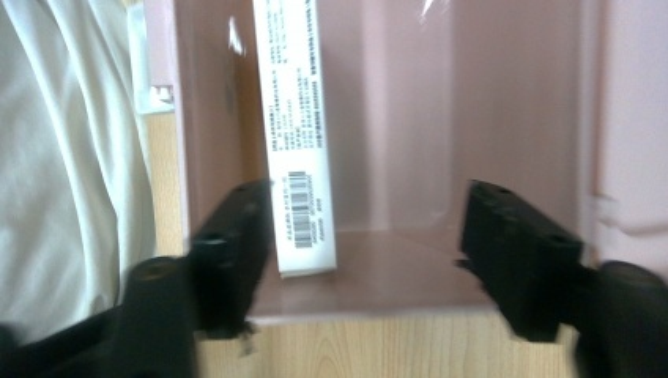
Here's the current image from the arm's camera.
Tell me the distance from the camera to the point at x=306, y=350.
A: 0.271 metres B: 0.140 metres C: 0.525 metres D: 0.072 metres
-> A: 0.271 metres
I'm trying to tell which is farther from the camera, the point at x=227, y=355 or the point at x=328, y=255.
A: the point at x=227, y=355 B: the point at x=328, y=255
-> A: the point at x=227, y=355
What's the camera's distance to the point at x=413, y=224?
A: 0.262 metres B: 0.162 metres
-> A: 0.262 metres
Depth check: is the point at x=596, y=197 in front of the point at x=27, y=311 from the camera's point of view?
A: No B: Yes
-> B: Yes
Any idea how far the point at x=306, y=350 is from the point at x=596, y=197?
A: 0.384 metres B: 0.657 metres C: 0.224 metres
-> C: 0.224 metres
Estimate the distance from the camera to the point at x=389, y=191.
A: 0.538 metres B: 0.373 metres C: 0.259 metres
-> C: 0.259 metres
